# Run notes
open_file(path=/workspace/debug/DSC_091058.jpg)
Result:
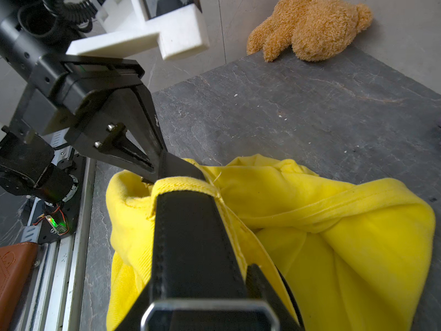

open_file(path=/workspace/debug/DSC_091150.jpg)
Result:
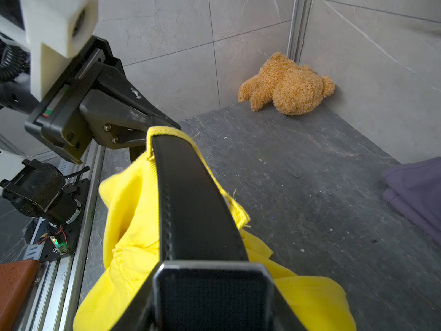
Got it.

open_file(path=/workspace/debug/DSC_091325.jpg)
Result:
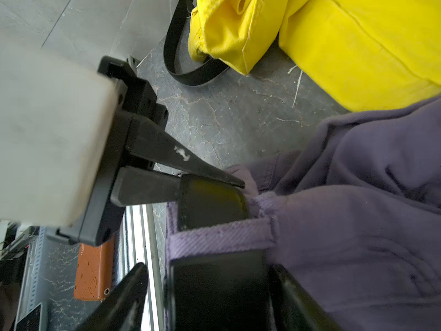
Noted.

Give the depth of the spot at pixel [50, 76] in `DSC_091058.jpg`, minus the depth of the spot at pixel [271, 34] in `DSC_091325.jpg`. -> -17.1 cm
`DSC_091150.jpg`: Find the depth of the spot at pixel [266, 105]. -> Approx. 62.7 cm
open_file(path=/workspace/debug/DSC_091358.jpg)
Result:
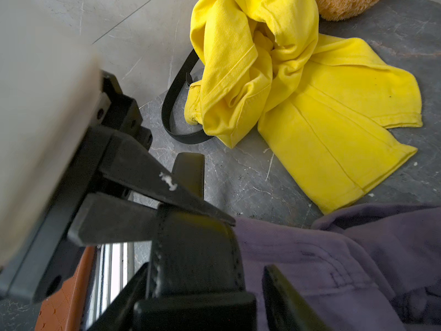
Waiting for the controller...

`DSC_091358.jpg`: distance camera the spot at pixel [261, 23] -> Approx. 33.5 cm
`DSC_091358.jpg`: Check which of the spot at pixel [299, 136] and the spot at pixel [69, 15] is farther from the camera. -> The spot at pixel [69, 15]
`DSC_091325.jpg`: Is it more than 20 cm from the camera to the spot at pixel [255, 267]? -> No
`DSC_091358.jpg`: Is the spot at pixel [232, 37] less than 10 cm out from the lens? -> No
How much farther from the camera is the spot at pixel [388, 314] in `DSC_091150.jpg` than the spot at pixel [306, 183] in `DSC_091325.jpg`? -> 7.6 cm
